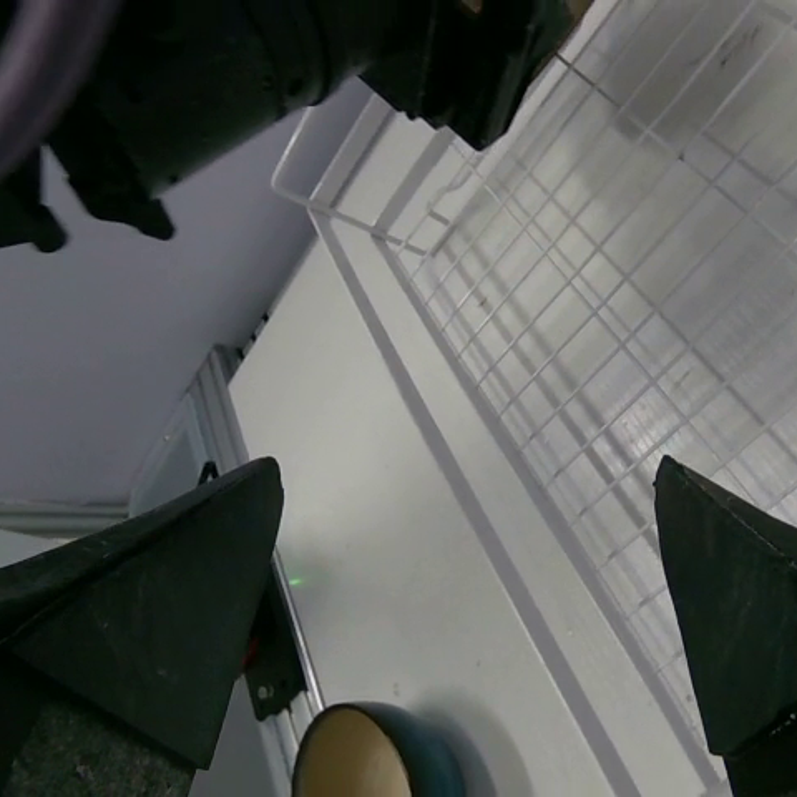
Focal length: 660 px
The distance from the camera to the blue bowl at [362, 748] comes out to 43 centimeters.
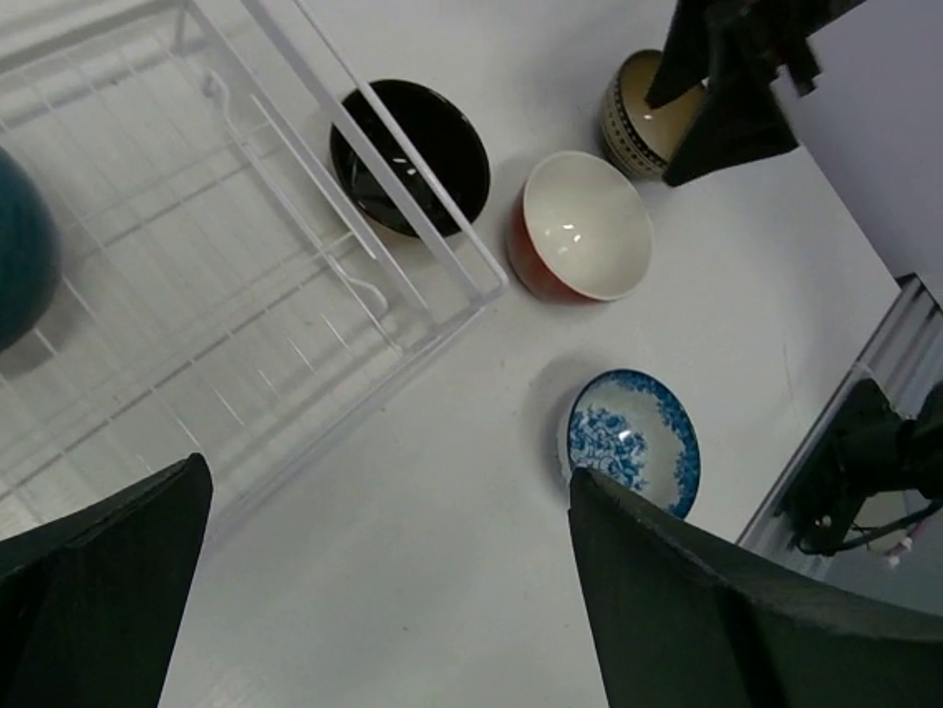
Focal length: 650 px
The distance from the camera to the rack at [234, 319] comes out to 41 centimeters.
